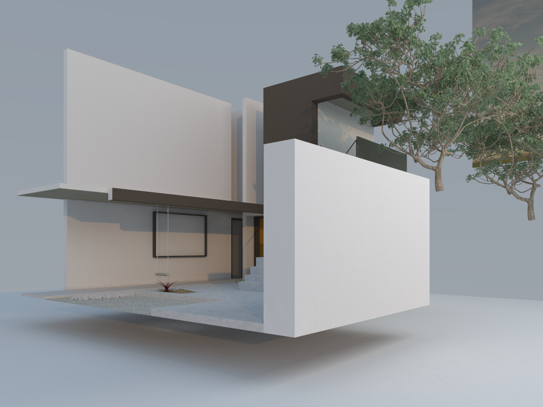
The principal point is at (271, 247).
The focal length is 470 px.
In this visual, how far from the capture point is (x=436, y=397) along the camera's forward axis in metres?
5.34

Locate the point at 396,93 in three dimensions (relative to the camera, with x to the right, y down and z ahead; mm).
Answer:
(2667, -3295, 9998)

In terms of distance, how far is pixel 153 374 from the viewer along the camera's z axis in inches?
248

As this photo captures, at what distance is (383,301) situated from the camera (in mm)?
7320

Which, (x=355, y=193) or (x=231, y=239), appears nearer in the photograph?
(x=355, y=193)

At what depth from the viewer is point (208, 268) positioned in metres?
14.7

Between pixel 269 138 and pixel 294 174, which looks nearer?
pixel 294 174

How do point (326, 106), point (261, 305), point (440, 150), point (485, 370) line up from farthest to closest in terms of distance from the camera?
point (326, 106) → point (440, 150) → point (261, 305) → point (485, 370)

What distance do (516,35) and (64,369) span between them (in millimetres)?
22442

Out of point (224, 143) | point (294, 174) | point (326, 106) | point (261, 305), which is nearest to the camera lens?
point (294, 174)

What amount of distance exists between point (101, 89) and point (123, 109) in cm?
74

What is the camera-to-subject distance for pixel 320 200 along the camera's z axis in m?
5.96

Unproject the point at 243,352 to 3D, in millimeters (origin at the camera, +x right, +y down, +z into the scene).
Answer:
(-464, 1708, 7653)

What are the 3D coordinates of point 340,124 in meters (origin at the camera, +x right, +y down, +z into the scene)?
(2.06, -3.70, 14.03)

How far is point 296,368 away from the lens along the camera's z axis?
6638 mm

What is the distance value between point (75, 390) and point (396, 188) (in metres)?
5.55

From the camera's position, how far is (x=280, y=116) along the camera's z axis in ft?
44.5

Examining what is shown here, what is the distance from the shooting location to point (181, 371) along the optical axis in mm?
6436

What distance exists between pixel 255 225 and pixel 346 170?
8.84m

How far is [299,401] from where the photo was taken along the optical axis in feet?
17.0

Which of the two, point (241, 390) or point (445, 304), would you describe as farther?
point (445, 304)

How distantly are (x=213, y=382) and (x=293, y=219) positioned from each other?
2295mm

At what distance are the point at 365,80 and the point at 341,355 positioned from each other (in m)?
5.84
